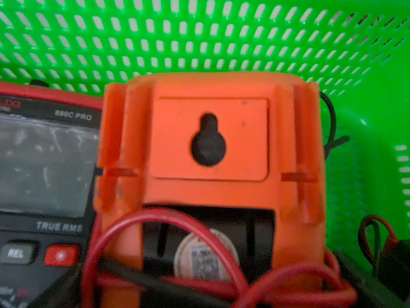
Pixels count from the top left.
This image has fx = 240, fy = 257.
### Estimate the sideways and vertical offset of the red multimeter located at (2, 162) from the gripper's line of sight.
Shift 8.9 centimeters to the left and 3.1 centimeters up.

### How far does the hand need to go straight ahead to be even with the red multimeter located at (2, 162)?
Looks like 2.0 centimeters.

